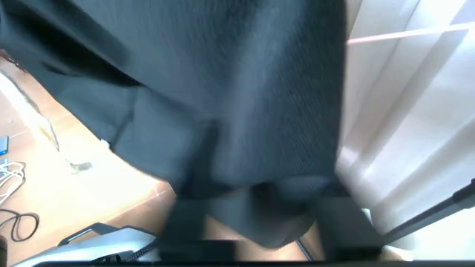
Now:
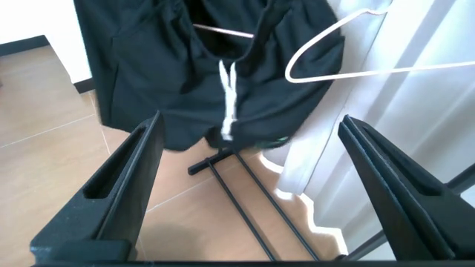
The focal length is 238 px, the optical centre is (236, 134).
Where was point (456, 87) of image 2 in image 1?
out of view
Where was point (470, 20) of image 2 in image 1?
out of view
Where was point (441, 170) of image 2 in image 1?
out of view
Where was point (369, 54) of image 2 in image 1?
[410, 15]
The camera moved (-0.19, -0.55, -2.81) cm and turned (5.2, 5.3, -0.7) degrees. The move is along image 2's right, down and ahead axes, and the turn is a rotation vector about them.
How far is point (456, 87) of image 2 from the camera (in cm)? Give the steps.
Same point in image 1: out of view, so can't triangulate
Estimated depth ≈ 48.4 cm
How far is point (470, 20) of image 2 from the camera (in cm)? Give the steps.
Same point in image 1: out of view, so can't triangulate
Estimated depth ≈ 40.8 cm
